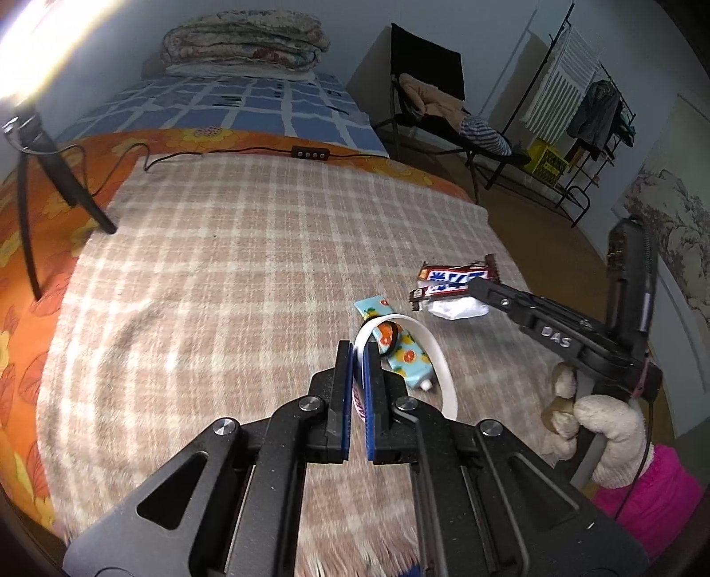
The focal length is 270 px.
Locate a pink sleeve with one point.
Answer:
(648, 493)

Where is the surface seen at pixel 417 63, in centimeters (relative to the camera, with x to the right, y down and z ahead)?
(34.9, -123.5, 116.9)

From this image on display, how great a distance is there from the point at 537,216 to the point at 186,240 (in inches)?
87.07

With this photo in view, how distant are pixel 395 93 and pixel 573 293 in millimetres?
1488

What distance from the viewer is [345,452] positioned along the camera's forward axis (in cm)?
6.2

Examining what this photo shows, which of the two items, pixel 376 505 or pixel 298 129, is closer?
pixel 376 505

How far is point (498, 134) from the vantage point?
2.872 feet

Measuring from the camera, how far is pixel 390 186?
1.451 ft

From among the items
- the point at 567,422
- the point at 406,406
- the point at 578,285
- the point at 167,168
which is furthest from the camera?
the point at 578,285

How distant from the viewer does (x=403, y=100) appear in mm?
1050

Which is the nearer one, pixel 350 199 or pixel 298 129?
pixel 350 199

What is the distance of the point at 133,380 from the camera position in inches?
5.80

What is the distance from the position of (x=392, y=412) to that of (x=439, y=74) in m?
1.773

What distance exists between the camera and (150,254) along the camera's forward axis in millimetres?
217

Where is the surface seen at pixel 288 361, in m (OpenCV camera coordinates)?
(-0.055, 0.066, 0.210)

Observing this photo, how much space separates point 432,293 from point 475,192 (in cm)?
130.9

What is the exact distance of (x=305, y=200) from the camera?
13.66 inches

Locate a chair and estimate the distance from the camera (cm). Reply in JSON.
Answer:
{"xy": [429, 61], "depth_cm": 119.1}

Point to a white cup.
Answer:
[425,355]

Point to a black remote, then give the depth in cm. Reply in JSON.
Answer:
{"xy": [310, 154], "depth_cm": 43.3}

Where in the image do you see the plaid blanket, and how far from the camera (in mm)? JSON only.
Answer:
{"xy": [249, 266], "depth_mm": 254}

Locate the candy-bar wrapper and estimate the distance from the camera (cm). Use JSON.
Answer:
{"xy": [452, 280], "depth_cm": 23.3}

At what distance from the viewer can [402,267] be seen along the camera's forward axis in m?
0.330
